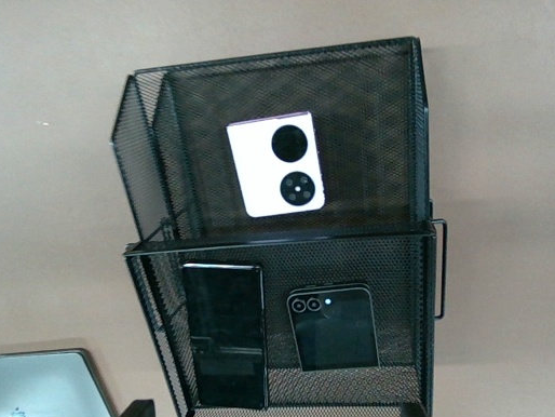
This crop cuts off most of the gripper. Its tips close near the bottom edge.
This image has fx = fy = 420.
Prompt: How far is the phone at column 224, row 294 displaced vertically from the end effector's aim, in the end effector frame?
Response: up 7 millimetres

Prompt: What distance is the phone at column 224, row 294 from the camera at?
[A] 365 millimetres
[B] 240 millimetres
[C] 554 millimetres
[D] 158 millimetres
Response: [A]

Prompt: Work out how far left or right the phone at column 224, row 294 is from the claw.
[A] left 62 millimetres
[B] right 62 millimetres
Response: [A]

